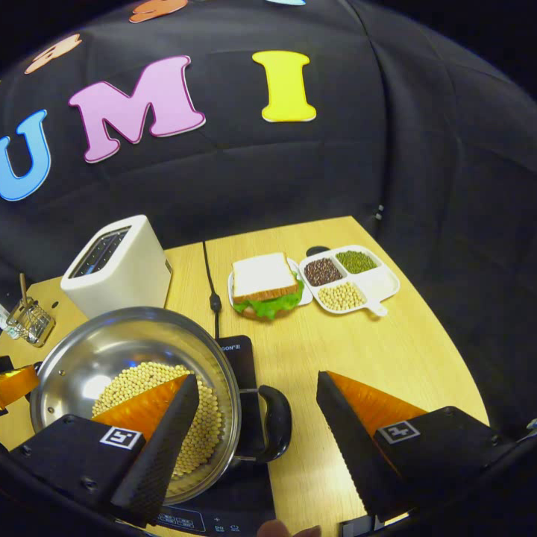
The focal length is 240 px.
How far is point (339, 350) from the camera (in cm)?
29.7
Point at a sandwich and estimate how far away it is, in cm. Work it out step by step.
Location: (268, 286)
Edge pixels: (233, 293), (301, 280)
Span in the image = √((301 − 233)² + (293 − 280)²) = 69 px
Physical span ≈ 10.7 cm
Depth = focal length × physical span ÷ span in the image = 240 × 10.7 ÷ 69 = 37.2 cm
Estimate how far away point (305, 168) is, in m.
0.642
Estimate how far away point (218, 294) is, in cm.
44.1
